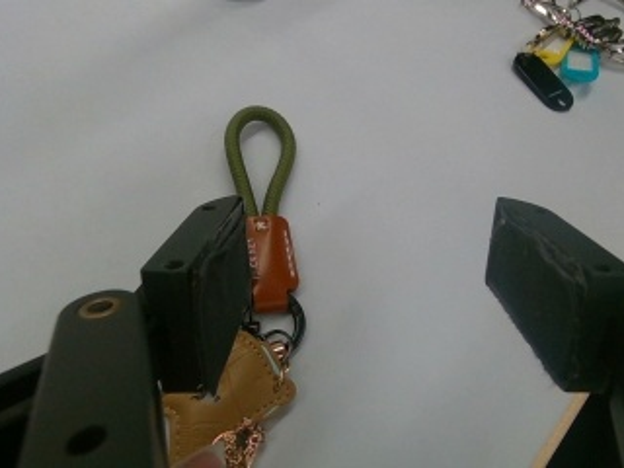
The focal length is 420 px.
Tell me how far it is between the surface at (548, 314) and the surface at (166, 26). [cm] 24.8
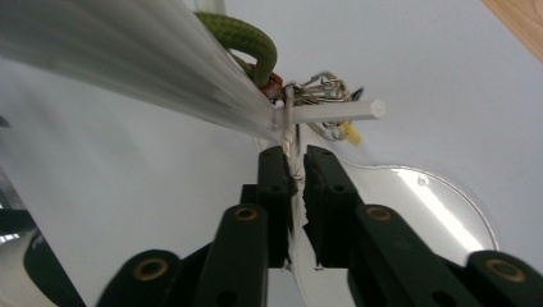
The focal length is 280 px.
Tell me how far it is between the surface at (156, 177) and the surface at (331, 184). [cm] 25.5
